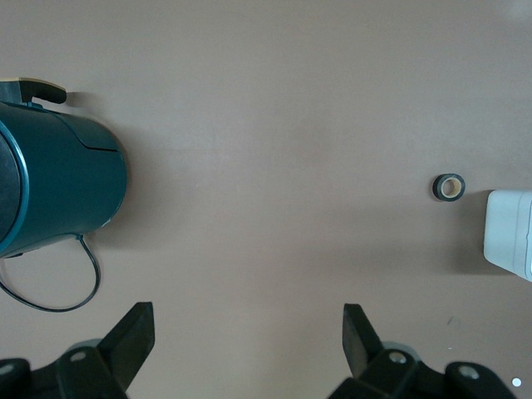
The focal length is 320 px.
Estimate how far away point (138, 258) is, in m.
0.64
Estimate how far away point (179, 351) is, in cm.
66.1
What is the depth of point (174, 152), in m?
0.62
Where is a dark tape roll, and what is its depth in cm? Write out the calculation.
Pixel: (455, 180)
Edges: (432, 187), (465, 187)
Apparent size = 465 - 432 = 33 px
Actual size ≈ 6.0 cm
Distance from the camera = focal length * actual size / apparent size = 320 * 6.0 / 33 = 58.2 cm
